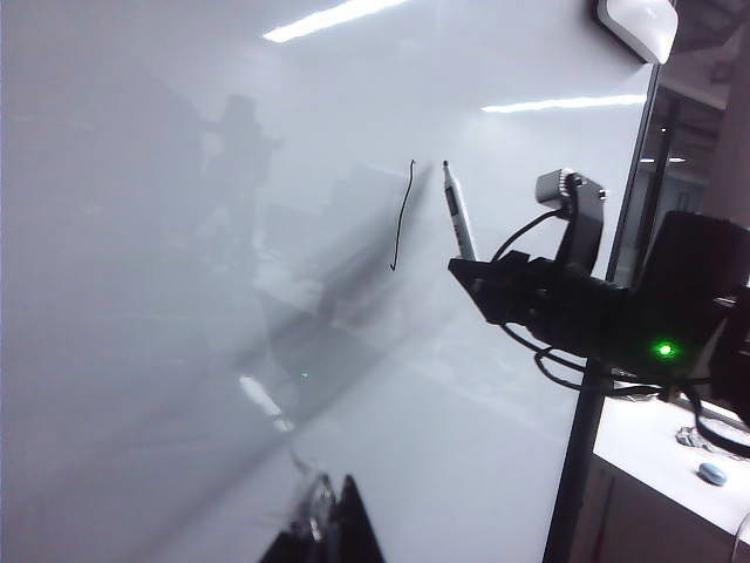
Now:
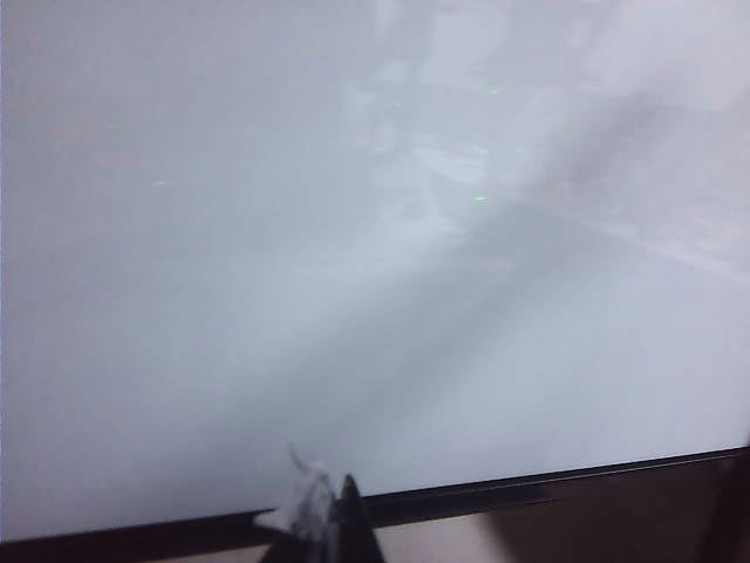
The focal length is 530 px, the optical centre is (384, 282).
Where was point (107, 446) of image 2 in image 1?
out of view
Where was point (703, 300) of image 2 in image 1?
[478, 513]
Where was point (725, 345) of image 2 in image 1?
[502, 546]
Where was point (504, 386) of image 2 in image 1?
out of view
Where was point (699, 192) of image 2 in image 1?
[463, 429]
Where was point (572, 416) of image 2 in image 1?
out of view
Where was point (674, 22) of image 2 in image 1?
[427, 314]
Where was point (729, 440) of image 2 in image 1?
out of view
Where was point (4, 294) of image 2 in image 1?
out of view
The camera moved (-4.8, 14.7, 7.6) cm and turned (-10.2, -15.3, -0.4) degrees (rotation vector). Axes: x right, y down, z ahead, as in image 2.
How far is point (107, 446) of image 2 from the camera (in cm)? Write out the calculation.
In image 1: out of view, so can't triangulate
Depth by eye ≈ 41.5 cm
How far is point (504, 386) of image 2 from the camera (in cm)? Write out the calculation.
In image 1: out of view, so can't triangulate
Depth by eye ≈ 51.7 cm
